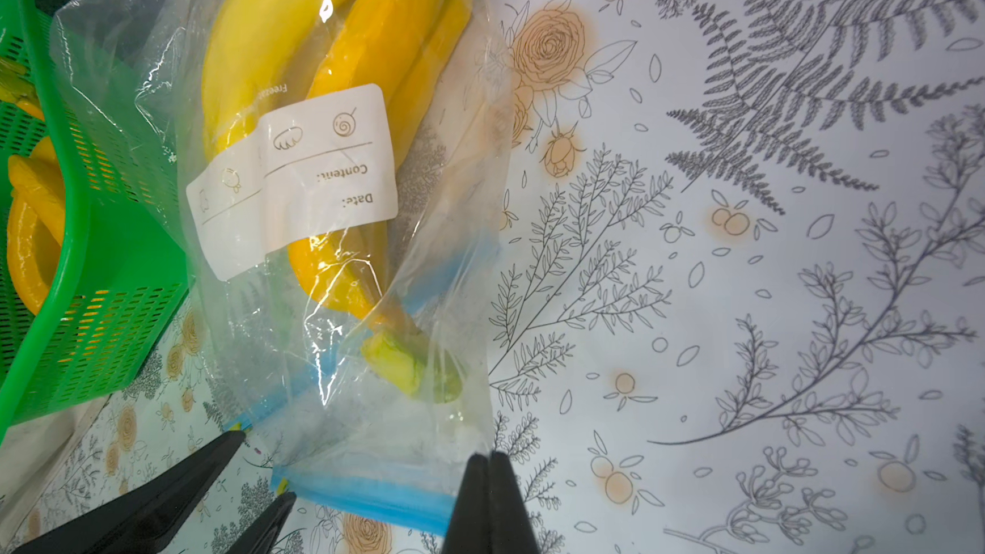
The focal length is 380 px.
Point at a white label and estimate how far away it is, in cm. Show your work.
Position in the image: (305, 180)
Edges: (270, 112), (316, 235)
Apparent size = √((316 − 270)² + (235 − 112)²) = 131 px
Actual size ≈ 5.3 cm
Distance = focal length × actual size ÷ apparent size = 380 × 5.3 ÷ 131 = 15.4 cm
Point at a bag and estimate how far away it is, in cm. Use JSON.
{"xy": [282, 52], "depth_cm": 17.6}
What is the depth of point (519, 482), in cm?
18.9
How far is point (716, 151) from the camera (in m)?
0.163
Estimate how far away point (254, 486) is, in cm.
28.1
